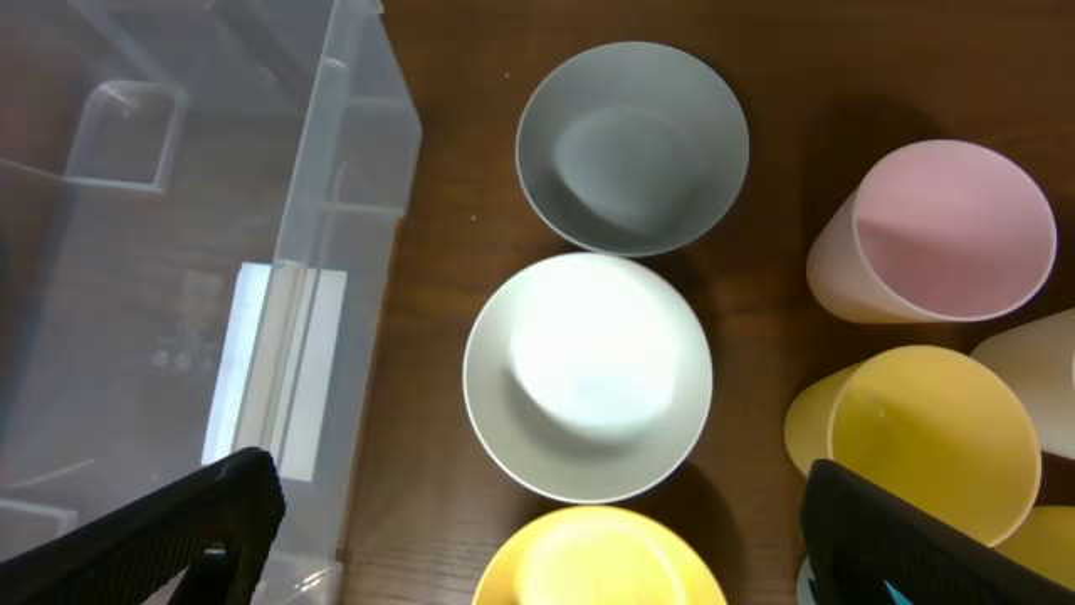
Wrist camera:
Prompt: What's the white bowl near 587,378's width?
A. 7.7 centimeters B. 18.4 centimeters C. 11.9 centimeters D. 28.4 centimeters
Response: C.

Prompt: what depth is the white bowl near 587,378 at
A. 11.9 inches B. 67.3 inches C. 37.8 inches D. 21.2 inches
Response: A.

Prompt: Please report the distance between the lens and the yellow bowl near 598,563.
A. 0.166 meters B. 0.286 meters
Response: B.

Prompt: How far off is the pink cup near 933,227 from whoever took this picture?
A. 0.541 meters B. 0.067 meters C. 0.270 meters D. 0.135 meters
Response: C.

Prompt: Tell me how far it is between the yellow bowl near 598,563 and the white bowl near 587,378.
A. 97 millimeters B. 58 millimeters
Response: A.

